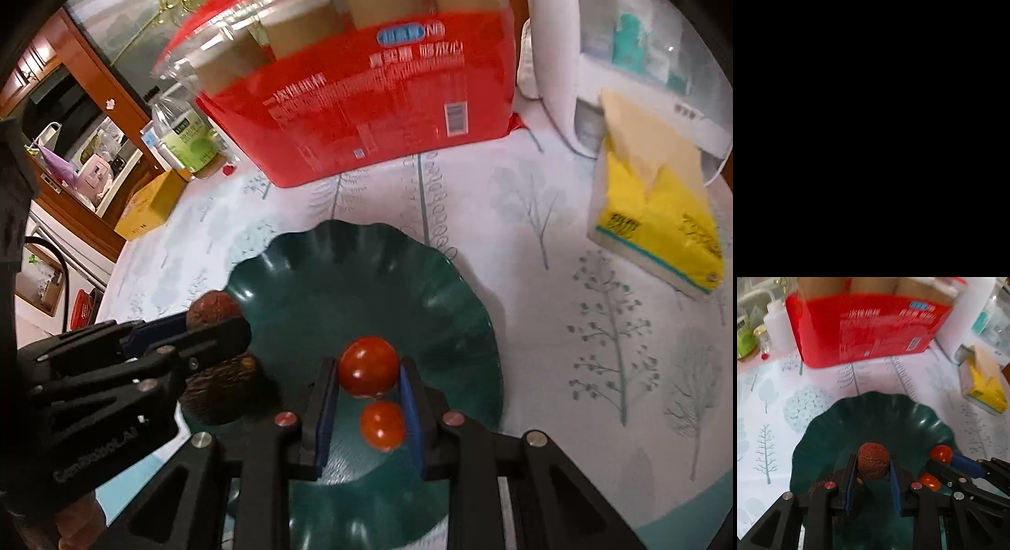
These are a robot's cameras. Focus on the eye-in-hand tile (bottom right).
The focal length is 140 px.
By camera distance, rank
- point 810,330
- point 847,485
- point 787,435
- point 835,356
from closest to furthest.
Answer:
point 847,485 < point 810,330 < point 787,435 < point 835,356

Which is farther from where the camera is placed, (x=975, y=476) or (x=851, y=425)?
(x=851, y=425)

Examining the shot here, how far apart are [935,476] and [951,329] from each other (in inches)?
12.70

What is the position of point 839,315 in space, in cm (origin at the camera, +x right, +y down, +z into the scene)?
(-4.2, -12.6, 14.5)

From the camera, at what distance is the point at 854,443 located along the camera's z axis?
187mm

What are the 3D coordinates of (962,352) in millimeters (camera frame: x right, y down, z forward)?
(217, -153, 272)

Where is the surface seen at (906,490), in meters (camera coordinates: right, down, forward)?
(0.019, 0.044, 0.071)

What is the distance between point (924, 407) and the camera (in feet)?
0.67

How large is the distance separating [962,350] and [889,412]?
25.1 cm

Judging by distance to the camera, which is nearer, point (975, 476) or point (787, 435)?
point (975, 476)

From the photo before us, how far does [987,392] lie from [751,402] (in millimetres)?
474

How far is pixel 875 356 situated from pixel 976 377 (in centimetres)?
22.0

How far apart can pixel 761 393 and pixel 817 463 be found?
0.18 meters

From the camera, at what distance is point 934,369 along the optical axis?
11.38 inches

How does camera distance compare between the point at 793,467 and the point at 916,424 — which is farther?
the point at 916,424

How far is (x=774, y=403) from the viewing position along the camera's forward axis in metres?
0.20

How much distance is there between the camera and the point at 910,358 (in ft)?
0.95

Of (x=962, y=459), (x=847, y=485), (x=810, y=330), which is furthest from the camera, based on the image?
(x=810, y=330)

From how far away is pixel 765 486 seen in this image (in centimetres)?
14.1

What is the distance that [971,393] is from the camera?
0.802 feet

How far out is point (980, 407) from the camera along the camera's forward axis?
10.50 inches

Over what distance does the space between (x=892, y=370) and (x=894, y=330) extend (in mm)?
80

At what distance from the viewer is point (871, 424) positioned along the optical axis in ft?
0.65
